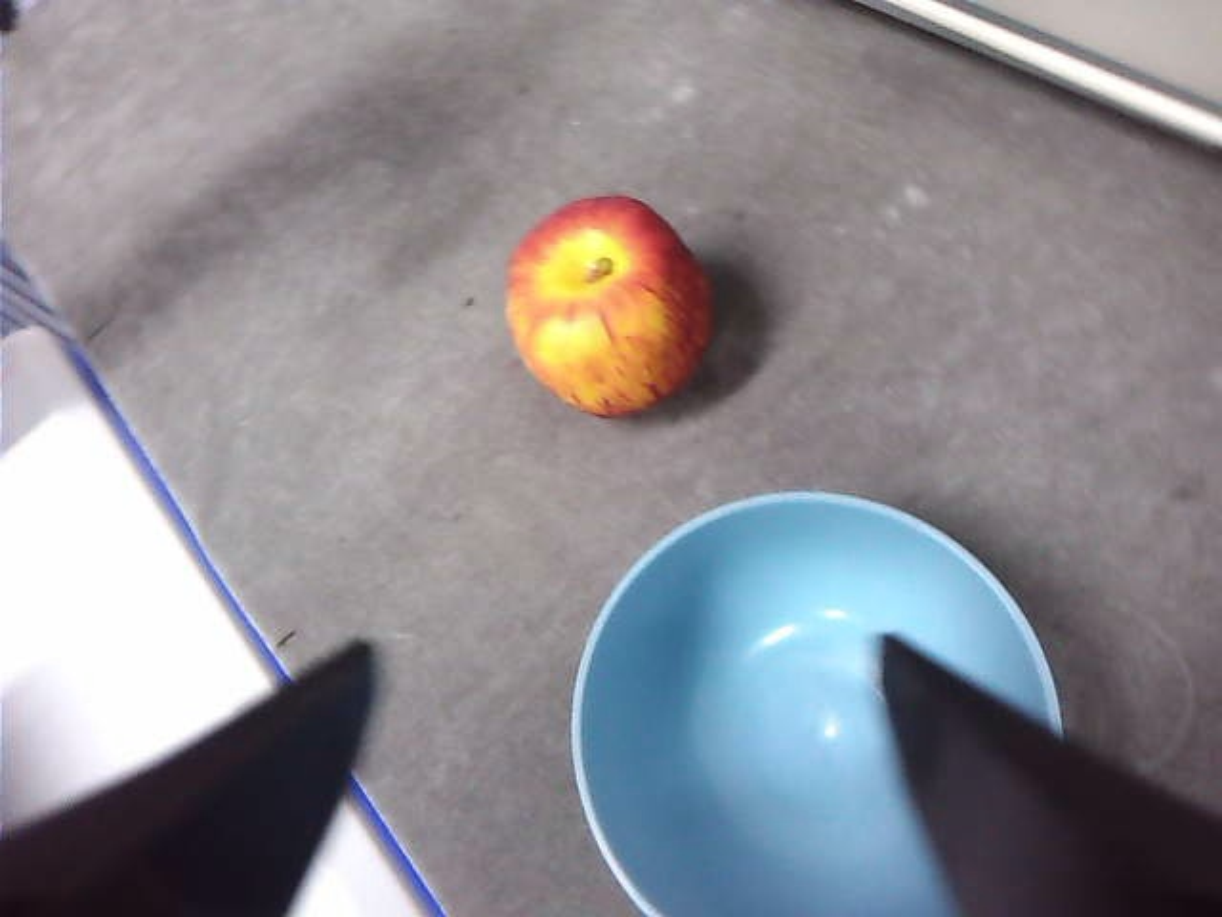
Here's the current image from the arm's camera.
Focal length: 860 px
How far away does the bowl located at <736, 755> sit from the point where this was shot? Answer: 26.8 centimetres
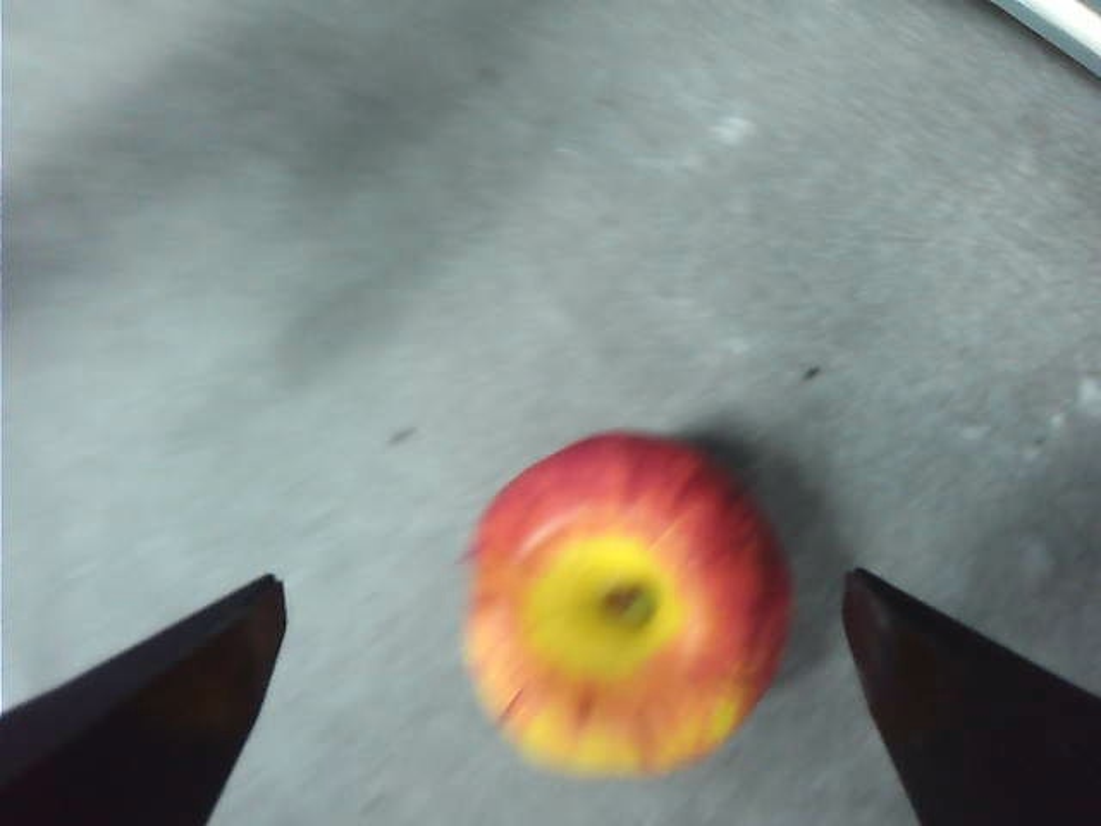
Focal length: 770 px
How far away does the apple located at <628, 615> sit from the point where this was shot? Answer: 15.4 centimetres
